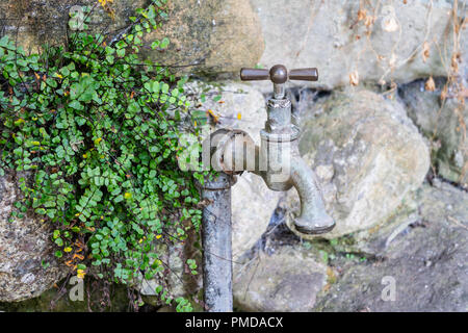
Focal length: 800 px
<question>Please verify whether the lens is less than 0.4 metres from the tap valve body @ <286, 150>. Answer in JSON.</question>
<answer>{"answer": false}</answer>
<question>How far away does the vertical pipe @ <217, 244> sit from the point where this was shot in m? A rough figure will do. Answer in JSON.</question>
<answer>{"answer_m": 0.82}</answer>
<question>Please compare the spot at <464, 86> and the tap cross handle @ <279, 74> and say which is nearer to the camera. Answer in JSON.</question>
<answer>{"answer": "tap cross handle @ <279, 74>"}</answer>
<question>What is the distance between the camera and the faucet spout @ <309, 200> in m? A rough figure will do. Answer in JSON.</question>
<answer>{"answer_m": 0.72}</answer>
